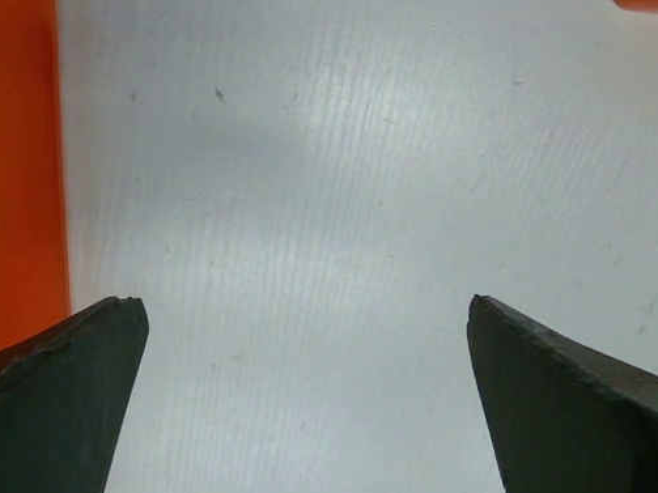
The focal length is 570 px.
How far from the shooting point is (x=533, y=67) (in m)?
0.253

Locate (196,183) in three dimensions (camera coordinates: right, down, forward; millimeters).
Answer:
(-57, -27, 241)

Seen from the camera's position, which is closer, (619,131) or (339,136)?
(339,136)

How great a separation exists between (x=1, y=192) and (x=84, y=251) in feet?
0.132

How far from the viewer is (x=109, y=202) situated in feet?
0.776

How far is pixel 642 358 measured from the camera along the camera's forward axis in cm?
33.5

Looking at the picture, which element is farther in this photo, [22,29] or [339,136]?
[339,136]

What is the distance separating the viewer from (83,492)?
0.111 m

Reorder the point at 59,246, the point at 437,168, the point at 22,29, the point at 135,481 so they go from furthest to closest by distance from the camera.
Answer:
1. the point at 135,481
2. the point at 437,168
3. the point at 59,246
4. the point at 22,29

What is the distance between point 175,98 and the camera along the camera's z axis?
0.227 meters

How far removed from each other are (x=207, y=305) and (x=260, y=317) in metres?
0.026

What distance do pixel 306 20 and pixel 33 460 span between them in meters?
0.188

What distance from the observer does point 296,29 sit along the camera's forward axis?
0.742 ft

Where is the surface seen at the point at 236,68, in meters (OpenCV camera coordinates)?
(-0.038, -0.072, 0.227)

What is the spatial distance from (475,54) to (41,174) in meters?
0.189

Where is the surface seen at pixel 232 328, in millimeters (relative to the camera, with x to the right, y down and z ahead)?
(-47, 39, 271)

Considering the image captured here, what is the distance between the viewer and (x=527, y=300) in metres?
0.301

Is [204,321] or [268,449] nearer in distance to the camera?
[204,321]

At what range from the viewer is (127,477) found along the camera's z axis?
0.959 feet

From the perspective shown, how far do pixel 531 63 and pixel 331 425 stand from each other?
205 millimetres

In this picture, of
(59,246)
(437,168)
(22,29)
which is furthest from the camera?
(437,168)

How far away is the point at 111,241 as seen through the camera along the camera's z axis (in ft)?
0.797

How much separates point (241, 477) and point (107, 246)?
14.8cm
